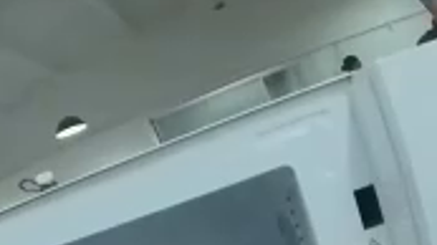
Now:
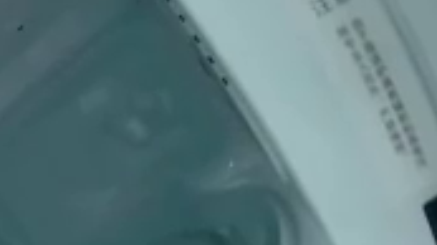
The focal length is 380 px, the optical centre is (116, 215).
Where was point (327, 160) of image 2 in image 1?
out of view
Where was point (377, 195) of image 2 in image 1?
out of view
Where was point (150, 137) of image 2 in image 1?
out of view
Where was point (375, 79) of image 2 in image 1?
out of view
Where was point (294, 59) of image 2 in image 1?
out of view
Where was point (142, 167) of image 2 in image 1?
out of view
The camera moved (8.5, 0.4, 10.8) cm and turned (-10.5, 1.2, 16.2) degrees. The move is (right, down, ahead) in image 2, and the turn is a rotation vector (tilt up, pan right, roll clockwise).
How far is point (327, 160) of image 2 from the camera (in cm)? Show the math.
Same point in image 1: out of view, so can't triangulate
Depth ≈ 8.2 cm
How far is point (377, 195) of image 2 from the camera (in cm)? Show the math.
Same point in image 1: out of view, so can't triangulate
Depth ≈ 8.2 cm
